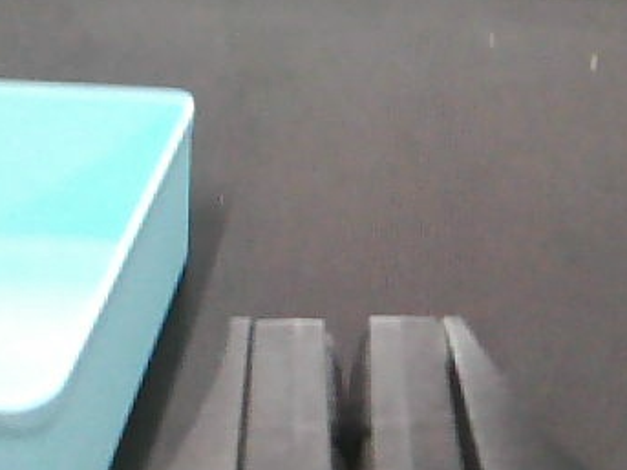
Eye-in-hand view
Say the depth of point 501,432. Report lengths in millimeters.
Approximately 91 mm.
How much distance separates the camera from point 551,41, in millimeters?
Approximately 815 mm.
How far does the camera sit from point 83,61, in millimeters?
Approximately 757 mm.
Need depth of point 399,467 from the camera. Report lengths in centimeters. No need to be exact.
Approximately 9 cm.
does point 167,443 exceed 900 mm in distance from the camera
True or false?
False.
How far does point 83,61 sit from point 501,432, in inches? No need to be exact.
Approximately 28 in.
